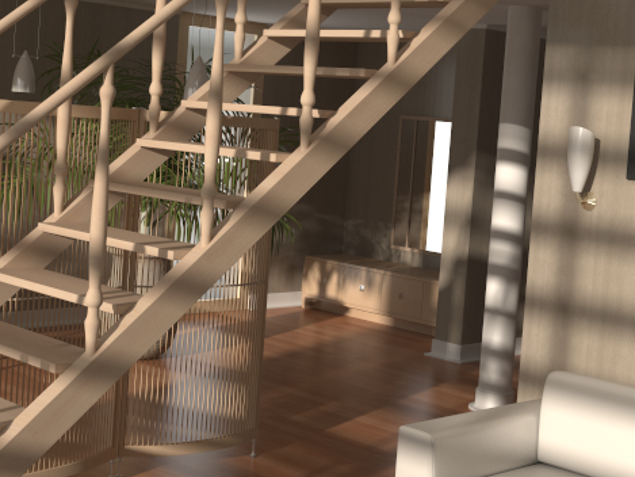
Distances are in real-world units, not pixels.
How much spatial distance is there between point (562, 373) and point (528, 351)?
24.1 inches

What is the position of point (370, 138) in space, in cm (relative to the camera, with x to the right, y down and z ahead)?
(47, -89, 1066)

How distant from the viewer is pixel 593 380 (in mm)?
4604

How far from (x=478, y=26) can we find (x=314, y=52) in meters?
4.28

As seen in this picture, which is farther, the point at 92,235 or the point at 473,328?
the point at 473,328

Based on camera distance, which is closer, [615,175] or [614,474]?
[614,474]

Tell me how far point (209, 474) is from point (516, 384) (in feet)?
9.73

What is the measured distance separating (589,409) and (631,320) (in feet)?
1.86

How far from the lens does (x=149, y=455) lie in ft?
18.0

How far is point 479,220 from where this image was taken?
8.53 metres

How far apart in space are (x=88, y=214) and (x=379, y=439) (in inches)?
89.8

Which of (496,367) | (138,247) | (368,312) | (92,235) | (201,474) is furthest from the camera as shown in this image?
(368,312)

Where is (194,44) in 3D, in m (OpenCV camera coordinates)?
(-0.97, -1.54, 9.55)

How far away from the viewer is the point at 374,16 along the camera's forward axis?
27.7 feet

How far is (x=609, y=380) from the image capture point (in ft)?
16.5

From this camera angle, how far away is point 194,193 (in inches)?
175

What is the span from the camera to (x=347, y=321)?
9942mm

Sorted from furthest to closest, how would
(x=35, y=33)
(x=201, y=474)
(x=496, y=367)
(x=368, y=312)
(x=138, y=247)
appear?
(x=368, y=312) → (x=35, y=33) → (x=496, y=367) → (x=201, y=474) → (x=138, y=247)

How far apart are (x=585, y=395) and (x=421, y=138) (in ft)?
19.0

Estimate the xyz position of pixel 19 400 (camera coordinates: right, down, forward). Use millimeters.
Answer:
(-1619, 879, 6745)

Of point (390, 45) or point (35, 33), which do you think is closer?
point (390, 45)

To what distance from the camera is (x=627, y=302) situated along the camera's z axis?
4.94 m

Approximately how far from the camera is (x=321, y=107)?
10.5 meters
